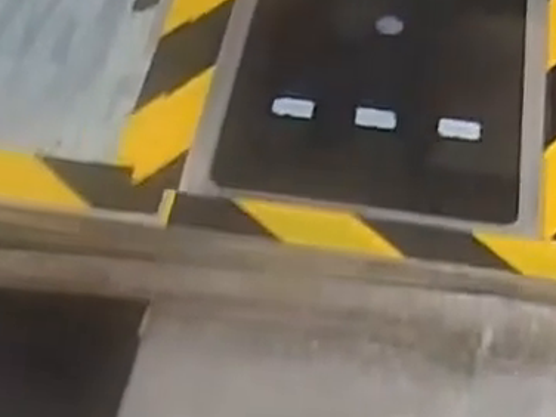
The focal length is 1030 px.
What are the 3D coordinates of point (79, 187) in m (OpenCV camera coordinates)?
(-0.133, -0.015, 0.706)

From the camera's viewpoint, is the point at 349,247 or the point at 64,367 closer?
the point at 349,247

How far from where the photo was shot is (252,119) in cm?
73.1

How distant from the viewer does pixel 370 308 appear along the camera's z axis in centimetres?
66.8

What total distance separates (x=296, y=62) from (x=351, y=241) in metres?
0.160

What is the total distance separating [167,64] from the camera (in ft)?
2.530

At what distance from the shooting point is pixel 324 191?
0.702 m

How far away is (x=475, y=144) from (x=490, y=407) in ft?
0.603

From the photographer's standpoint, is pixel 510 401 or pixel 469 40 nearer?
pixel 510 401

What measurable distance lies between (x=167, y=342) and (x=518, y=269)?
231 mm

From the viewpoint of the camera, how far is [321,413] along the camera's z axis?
659 mm

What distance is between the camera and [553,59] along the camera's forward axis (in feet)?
2.514

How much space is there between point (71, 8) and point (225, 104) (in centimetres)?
15.5

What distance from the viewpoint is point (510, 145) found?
716 mm

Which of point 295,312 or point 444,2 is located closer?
point 295,312

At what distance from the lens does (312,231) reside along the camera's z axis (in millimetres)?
680

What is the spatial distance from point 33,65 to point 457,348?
364 millimetres

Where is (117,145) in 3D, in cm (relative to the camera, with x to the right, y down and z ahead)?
(-10.9, -4.3, 71.6)

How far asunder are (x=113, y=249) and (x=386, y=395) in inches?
7.97

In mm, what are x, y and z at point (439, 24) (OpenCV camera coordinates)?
(125, -143, 788)

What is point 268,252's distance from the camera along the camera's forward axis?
67.9 cm
